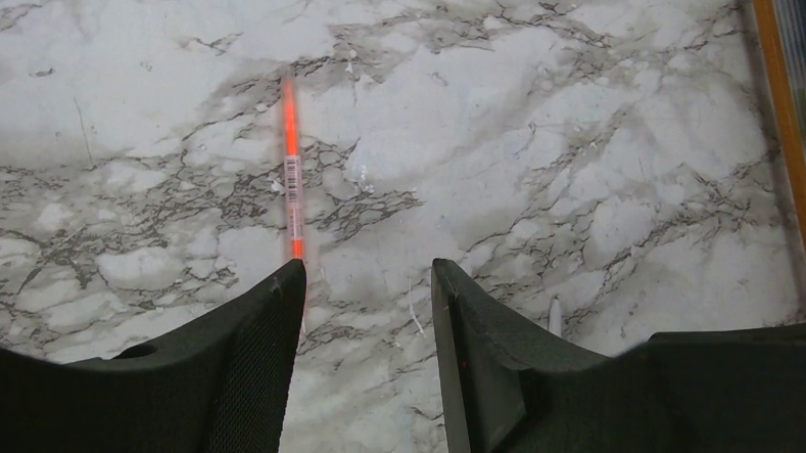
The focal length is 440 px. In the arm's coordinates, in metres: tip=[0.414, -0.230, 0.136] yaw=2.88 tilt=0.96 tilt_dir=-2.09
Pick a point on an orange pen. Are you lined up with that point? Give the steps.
Orange pen: pixel (291, 126)
Going straight down, the gripper lands at: (304, 252)
Offset right in the picture: about -0.009 m
Offset up in the picture: about 0.073 m
Picture right, in the arm's axes = (cos(yaw), sin(yaw)) = (cos(2.88), sin(2.88)) = (-0.966, 0.259)
Picture up, in the arm's axes = (-sin(yaw), cos(yaw)) = (-0.259, -0.966)
Move = offset right * picture right + offset up * picture up = -0.009 * (-0.966, 0.259) + 0.073 * (-0.259, -0.966) = (-0.010, -0.073) m
Goal = tip + move = (0.414, -0.230) + (-0.010, -0.073) = (0.404, -0.303) m
Distance to move = sqrt((-0.010)^2 + (-0.073)^2) = 0.074 m
Lined up (within 0.02 m)? 0.074 >= 0.02, so no
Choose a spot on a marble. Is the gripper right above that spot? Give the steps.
Marble: pixel (540, 145)
Going straight down, the gripper lands at: (304, 252)
Offset right in the picture: about 0.170 m
Offset up in the picture: about 0.075 m
Picture right, in the arm's axes = (cos(yaw), sin(yaw)) = (cos(2.88), sin(2.88)) = (-0.966, 0.259)
Picture up, in the arm's axes = (-sin(yaw), cos(yaw)) = (-0.259, -0.966)
Move = offset right * picture right + offset up * picture up = 0.170 * (-0.966, 0.259) + 0.075 * (-0.259, -0.966) = (-0.184, -0.028) m
Goal = tip + move = (0.414, -0.230) + (-0.184, -0.028) = (0.230, -0.258) m
Distance to move = sqrt((-0.184)^2 + (-0.028)^2) = 0.186 m
Lined up (within 0.02 m)? 0.186 >= 0.02, so no
